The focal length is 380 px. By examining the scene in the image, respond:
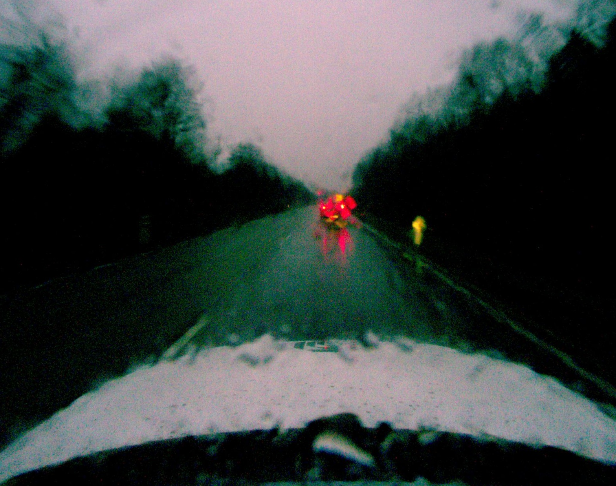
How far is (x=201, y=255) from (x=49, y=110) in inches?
414

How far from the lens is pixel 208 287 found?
6.89 meters

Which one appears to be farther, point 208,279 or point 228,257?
point 228,257

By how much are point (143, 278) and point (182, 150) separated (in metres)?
21.3

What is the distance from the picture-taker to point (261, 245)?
13.1 meters

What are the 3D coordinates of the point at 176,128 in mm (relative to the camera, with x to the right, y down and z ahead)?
(-11986, -10371, 34129)

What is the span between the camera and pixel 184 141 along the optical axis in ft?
101

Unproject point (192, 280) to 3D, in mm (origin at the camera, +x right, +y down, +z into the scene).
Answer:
(-2177, 677, 7411)

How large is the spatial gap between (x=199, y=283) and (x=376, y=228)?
13.7m

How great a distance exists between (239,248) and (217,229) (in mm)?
7757

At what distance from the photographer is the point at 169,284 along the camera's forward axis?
7.14 m

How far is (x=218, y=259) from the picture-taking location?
10.4m

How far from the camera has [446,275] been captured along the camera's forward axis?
7606mm

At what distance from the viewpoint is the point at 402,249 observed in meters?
11.4

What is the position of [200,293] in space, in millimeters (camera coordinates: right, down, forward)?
(-1755, 798, 6484)

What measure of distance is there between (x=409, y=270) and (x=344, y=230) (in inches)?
393

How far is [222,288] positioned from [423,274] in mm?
8019

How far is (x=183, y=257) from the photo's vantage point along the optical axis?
34.6ft

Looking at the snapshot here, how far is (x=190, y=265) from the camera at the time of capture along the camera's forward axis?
9.06 m
